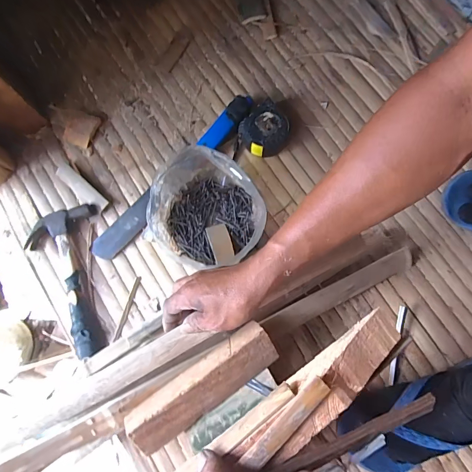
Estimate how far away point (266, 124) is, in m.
0.557
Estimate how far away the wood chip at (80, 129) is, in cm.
60.3
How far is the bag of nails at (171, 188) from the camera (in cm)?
51.7
